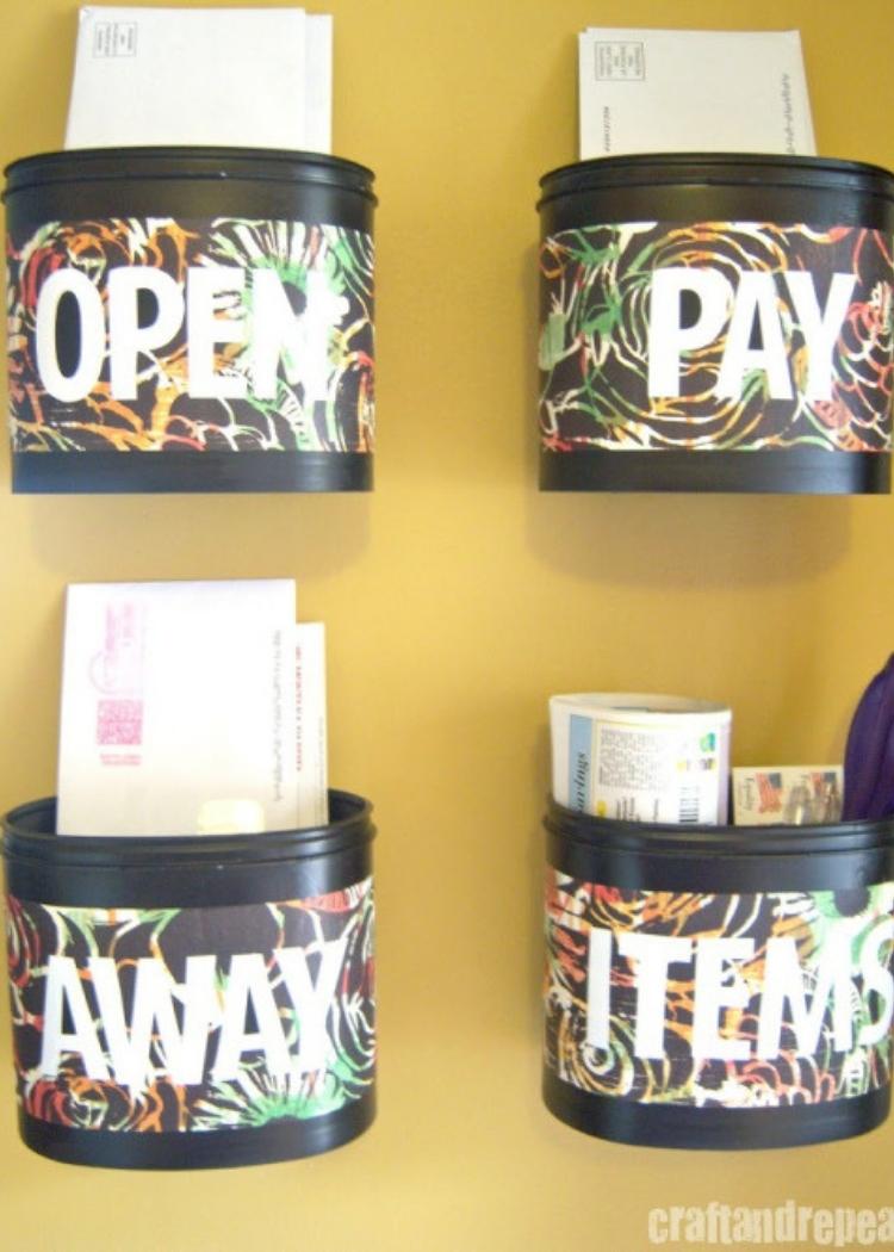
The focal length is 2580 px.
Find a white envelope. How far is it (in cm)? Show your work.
Pixel: (177, 705)
Edge pixels: (99, 832), (252, 580)
Apparent size = √((252 − 99)² + (832 − 580)²) = 295 px
Real size ≈ 13.3 cm
Depth = focal length × real size / apparent size = 2580 × 13.3 / 295 = 116.3 cm
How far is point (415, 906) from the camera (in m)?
1.203
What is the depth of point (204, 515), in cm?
118.1
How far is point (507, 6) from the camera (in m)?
1.181
